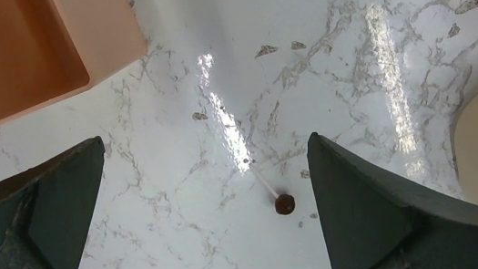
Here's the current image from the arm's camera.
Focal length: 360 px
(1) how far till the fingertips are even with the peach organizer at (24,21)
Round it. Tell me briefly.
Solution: It's 10 cm.
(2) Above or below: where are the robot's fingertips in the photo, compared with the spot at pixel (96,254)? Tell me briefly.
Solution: The robot's fingertips appear above the spot at pixel (96,254) in the photo.
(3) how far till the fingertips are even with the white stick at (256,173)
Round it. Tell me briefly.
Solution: It's 4 cm.
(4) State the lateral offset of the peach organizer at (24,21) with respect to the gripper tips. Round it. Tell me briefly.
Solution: 11 cm left or so.
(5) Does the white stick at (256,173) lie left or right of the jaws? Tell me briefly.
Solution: Right!
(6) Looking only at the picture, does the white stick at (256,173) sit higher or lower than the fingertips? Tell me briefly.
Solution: The white stick at (256,173) is lower in the picture.
